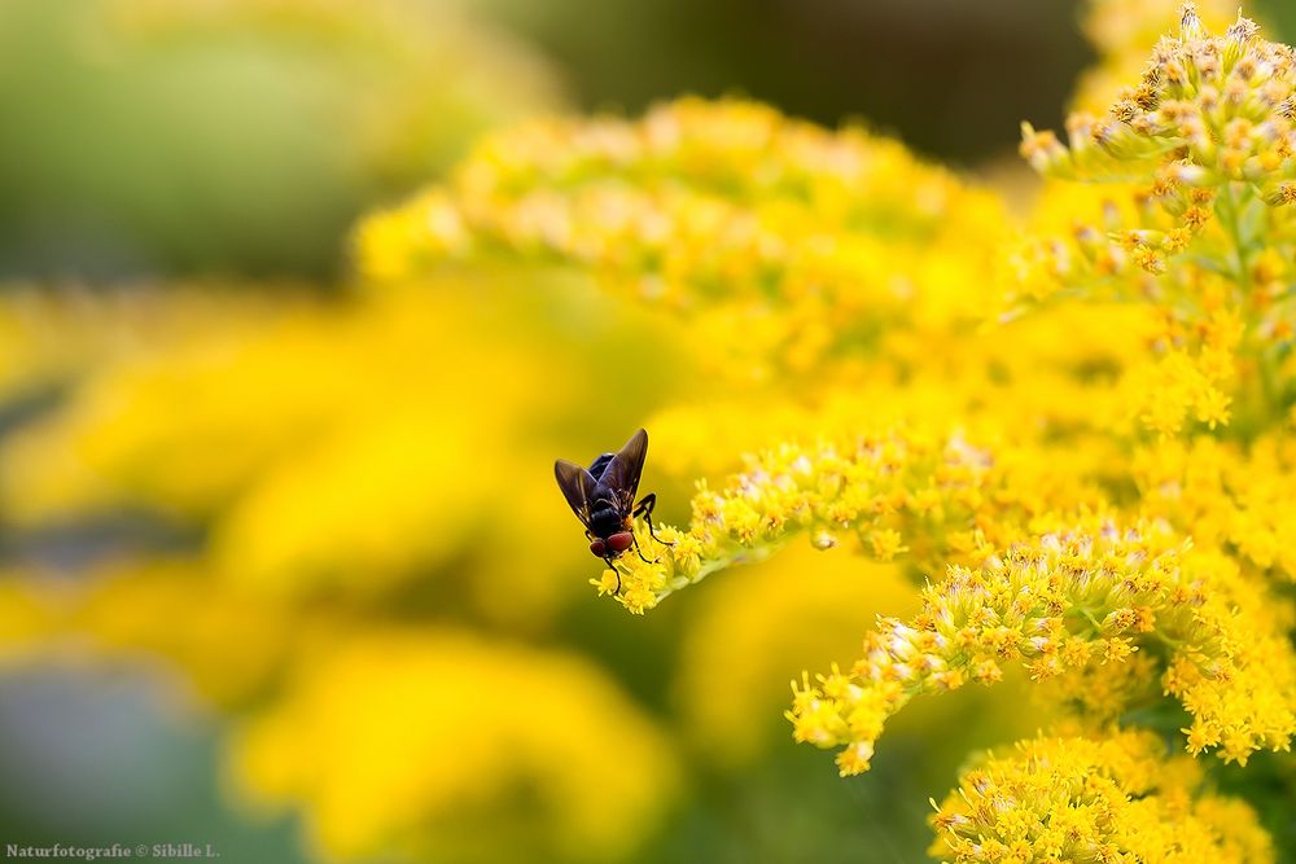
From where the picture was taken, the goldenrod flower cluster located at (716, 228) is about 16.8 centimetres away.
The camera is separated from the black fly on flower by 14.6 centimetres.
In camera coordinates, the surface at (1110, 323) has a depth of 16.2 centimetres.
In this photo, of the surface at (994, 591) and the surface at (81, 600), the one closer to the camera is the surface at (994, 591).
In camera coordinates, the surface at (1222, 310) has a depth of 14.2 centimetres.
